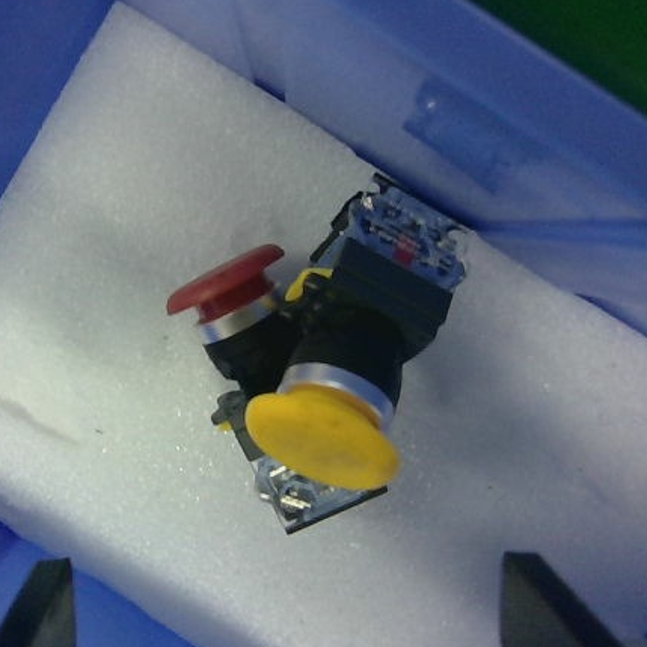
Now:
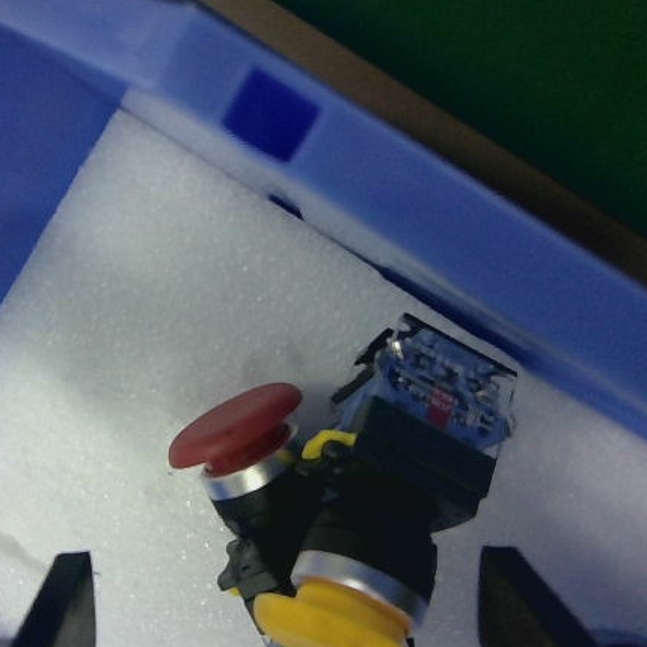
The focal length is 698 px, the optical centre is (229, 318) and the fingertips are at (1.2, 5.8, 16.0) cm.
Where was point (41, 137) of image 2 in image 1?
[48, 22]
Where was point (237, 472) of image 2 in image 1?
[227, 315]
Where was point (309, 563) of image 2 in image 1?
[294, 373]
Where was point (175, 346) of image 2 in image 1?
[170, 219]
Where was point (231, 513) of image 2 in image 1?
[221, 354]
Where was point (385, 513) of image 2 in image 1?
[358, 334]
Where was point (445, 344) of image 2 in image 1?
[410, 201]
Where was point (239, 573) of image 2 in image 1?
[229, 411]
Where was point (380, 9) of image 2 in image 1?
out of view
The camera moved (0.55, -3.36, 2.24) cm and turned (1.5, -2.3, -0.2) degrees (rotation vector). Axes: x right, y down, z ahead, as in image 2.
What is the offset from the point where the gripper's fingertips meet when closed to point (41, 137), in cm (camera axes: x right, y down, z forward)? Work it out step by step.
Match in image 1: (48, 22)
Lens distortion: small
Without the rotation = (48, 22) rotated by (-1.5, 2.3, 0.2) degrees = (80, 45)
Parallax in y = 45 - 137 = -92 px
Pixels from centre = 45 - 318 = -273 px
Depth = (focal length × move down - pixels from centre × move ahead) / parallax = (698 × (-3.36) - (-273) × 2.24) / (-92) = (-2345.28 - (-611.52)) / (-92) = -1733.76 / (-92) = 18.8 cm
Right of the camera = (x - centre x) × depth / focal length = (41 - 229) × 18.8 / 698 = -5.1 cm
Down from the camera = (y - centre y) × depth / focal length = (137 - 318) × 18.8 / 698 = -4.9 cm
From the fingertips = (right, down, depth) - fingertips = (-5.1, -4.9, 18.8) - (1.2, 5.8, 16.0) = (-6.3, -10.7, 2.8) cm
Between the fingers? no
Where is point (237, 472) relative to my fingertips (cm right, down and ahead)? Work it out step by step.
Match in image 1: (227, 315)
Lens distortion: small
Without the rotation = (227, 315) rotated by (-1.5, 2.3, 0.2) degrees = (255, 333)
Parallax in y = 333 - 472 = -139 px
Pixels from centre = 333 - 318 = 15 px
Depth = (focal length × move down - pixels from centre × move ahead) / parallax = (698 × (-3.36) - 15 × 2.24) / (-139) = (-2345.28 - 33.6) / (-139) = -2378.88 / (-139) = 17.1 cm
Right of the camera = (x - centre x) × depth / focal length = (237 - 229) × 17.1 / 698 = 0.2 cm
Down from the camera = (y - centre y) × depth / focal length = (472 - 318) × 17.1 / 698 = 3.8 cm
From the fingertips = (right, down, depth) - fingertips = (0.2, 3.8, 17.1) - (1.2, 5.8, 16.0) = (-1.0, -2.0, 1.1) cm
Between the fingers? no
